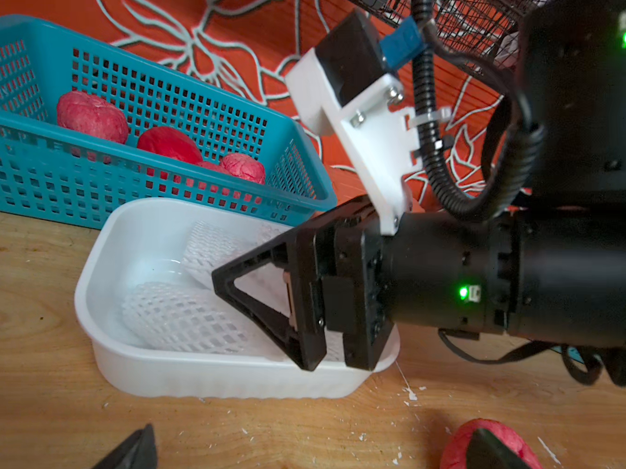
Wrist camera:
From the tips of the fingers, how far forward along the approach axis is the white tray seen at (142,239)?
around 20.1 centimeters

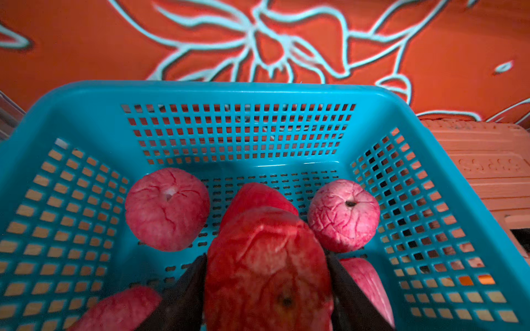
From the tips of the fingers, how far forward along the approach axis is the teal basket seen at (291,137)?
around 16.1 centimeters

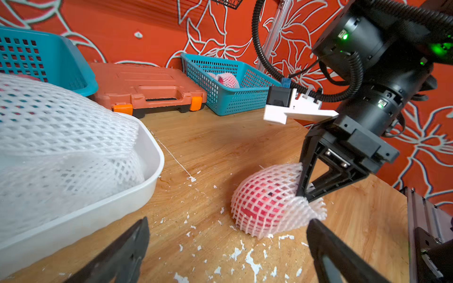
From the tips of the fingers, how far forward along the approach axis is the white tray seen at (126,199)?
around 7.1 centimeters

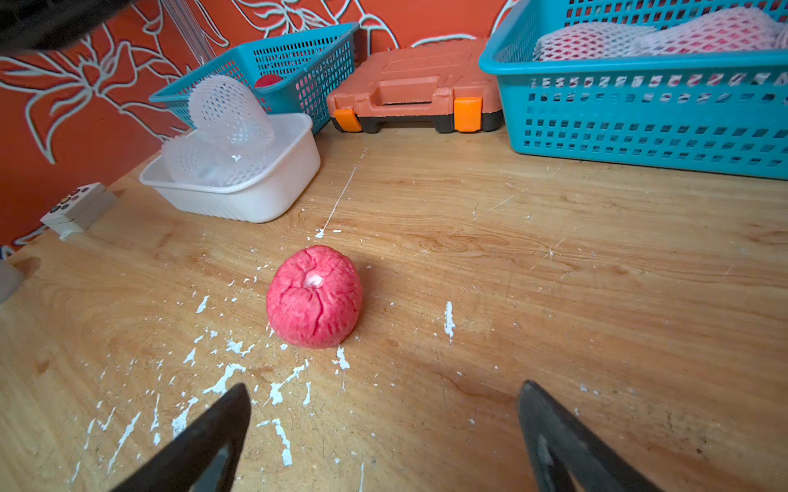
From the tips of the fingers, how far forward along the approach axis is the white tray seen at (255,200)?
around 24.7 centimeters

